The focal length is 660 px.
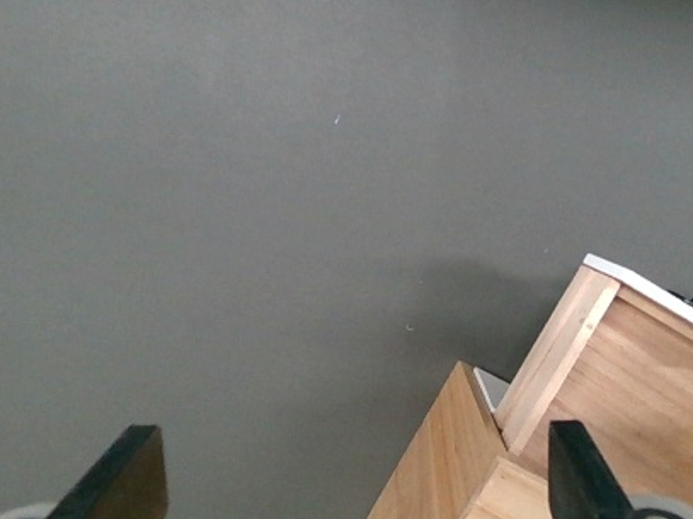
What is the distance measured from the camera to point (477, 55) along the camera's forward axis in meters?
0.576

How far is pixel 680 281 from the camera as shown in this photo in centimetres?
60.5

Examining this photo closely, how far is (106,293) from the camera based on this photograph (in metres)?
0.632

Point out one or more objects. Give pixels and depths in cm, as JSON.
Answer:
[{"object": "drawer", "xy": [651, 400], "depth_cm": 50.0}]

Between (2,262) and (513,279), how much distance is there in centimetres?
47.2

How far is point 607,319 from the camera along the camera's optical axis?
491 millimetres

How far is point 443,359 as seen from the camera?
24.73 inches

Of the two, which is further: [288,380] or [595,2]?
[288,380]

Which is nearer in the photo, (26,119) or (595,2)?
(595,2)

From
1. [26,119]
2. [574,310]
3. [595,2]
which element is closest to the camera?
[574,310]

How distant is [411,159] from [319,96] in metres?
0.100

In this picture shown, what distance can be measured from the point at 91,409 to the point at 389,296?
301mm

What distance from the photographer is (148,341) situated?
2.093 feet

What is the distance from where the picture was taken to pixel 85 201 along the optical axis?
0.617 meters

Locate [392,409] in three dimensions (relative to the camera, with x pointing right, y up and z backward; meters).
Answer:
(0.045, -0.142, -0.639)

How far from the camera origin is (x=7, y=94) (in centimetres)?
60.3

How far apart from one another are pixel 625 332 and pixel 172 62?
44.6 centimetres

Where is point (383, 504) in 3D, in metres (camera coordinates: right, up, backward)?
(0.036, -0.227, -0.626)
